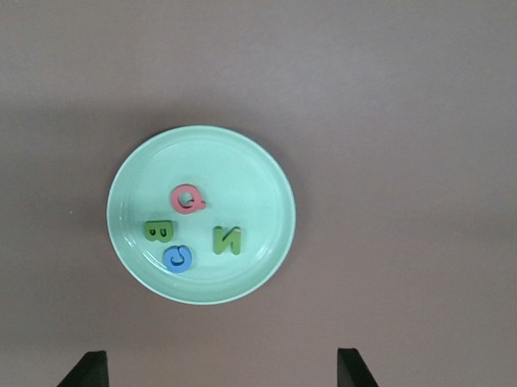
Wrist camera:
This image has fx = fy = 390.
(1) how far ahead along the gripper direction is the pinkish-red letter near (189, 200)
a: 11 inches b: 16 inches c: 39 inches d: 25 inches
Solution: a
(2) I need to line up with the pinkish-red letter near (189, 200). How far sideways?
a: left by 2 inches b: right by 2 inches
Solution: a
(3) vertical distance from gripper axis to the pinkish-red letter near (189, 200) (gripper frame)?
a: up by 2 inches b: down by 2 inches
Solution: a
